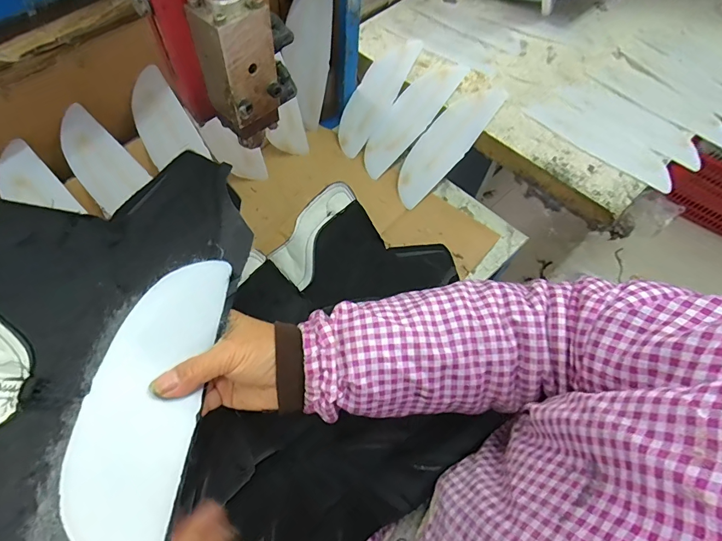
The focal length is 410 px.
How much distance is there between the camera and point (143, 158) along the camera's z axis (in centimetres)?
52.7

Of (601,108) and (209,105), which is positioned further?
(601,108)

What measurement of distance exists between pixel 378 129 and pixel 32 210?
521 millimetres

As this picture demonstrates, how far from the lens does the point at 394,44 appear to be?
732 millimetres

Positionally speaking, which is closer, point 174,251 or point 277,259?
point 174,251

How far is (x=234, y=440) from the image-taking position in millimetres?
359

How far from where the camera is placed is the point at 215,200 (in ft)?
1.055

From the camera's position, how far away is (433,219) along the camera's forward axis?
2.054ft

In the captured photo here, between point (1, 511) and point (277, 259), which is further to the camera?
point (277, 259)

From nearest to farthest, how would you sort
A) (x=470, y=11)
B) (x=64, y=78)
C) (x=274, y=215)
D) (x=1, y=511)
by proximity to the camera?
(x=1, y=511)
(x=64, y=78)
(x=274, y=215)
(x=470, y=11)

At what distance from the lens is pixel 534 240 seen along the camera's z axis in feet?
4.918

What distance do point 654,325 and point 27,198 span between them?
608 mm

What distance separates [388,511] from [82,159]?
1.729 feet

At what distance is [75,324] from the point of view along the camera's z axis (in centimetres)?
26.9

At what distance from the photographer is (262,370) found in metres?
0.287

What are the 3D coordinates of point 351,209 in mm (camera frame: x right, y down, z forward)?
(-13, -74, 494)

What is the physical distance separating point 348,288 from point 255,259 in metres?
0.115

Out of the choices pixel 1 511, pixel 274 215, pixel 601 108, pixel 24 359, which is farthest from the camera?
pixel 601 108

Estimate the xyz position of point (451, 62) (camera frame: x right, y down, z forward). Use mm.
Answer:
(153, -362, 730)

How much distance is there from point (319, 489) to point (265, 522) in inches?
2.40

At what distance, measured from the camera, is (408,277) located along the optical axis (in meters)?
0.505

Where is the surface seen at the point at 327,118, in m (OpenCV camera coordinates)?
(-0.061, -0.267, 0.714)

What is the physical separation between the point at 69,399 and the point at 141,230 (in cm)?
12.9
